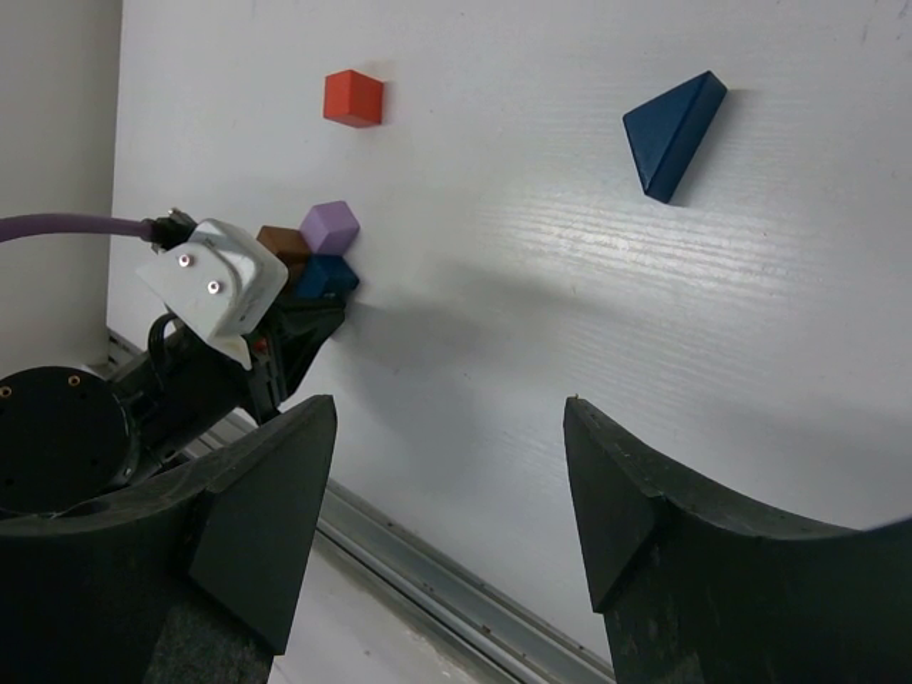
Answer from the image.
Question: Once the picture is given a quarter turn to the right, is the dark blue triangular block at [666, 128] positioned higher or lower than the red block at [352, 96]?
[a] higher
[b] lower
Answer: b

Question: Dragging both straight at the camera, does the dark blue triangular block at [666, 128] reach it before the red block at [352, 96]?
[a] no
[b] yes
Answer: b

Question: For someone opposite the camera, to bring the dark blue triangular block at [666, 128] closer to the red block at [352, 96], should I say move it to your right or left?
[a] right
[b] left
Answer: a

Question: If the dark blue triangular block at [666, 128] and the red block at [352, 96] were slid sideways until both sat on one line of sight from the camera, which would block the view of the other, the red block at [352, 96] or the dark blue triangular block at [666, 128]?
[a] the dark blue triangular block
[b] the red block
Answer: a

